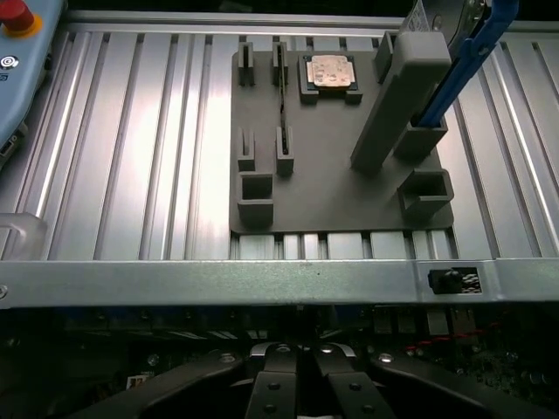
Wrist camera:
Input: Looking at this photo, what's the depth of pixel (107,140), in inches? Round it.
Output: approx. 14 inches
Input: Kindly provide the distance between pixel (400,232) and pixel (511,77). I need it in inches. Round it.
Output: approx. 10 inches
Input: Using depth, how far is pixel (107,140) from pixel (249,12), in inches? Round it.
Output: approx. 10 inches
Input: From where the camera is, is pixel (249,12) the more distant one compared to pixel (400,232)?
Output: yes
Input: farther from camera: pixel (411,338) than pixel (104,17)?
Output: no
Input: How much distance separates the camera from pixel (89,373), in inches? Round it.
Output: approx. 8 inches
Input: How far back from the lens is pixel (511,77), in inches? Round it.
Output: approx. 16 inches
